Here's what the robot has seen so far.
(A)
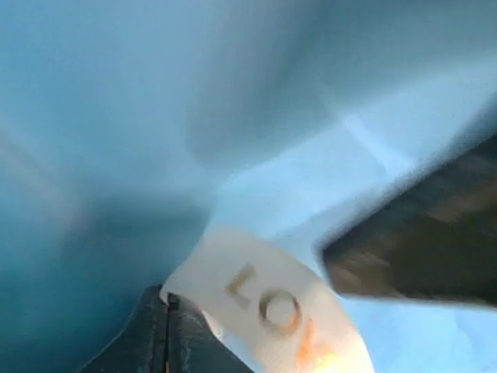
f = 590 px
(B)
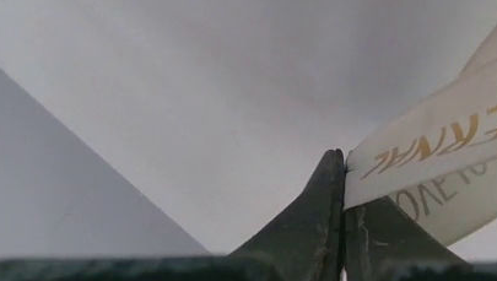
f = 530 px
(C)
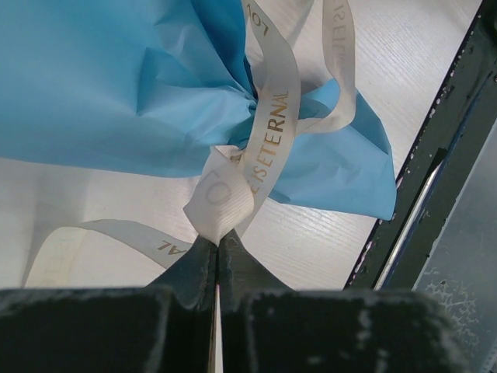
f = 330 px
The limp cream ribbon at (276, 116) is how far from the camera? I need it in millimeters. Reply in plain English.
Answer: The limp cream ribbon at (276, 116) sits about 194 mm away.
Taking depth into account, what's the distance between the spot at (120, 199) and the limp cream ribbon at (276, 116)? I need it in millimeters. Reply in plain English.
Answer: Roughly 125 mm.
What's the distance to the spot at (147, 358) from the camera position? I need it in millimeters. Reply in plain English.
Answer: Roughly 29 mm.
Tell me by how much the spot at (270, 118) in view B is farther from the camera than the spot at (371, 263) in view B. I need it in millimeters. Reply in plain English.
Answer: It's 123 mm deeper.
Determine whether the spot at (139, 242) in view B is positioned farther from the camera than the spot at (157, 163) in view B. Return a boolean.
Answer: True
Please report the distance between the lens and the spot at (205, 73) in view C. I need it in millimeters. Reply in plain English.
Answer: Estimated at 192 mm.
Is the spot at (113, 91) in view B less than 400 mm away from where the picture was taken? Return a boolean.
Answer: True
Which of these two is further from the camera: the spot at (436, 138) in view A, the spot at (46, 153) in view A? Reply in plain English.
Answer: The spot at (436, 138) in view A.
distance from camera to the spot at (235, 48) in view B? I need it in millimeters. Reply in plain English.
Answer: 178 mm, roughly.
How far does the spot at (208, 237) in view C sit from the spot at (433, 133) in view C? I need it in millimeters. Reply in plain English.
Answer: Just about 371 mm.
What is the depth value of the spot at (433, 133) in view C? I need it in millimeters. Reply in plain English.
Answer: I'd say 401 mm.
